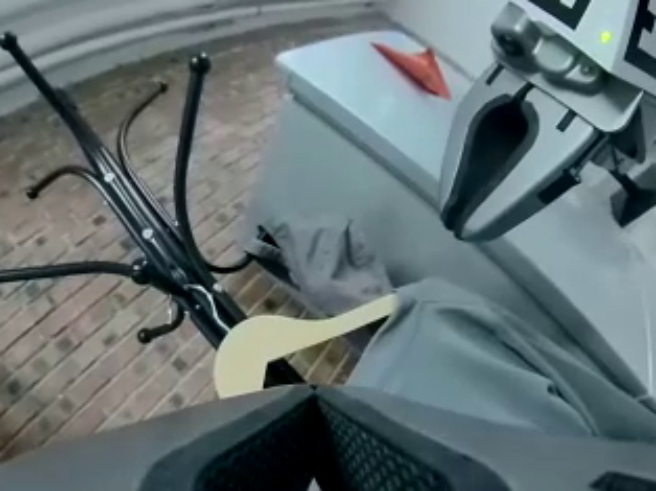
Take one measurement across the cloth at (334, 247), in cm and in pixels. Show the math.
True size ≈ 11.2 cm
Edge pixels: (297, 287), (357, 225)
Size in the image = √((357 - 297)² + (287 - 225)²) = 86 px
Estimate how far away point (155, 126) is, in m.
1.097
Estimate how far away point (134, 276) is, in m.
0.227
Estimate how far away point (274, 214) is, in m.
0.680
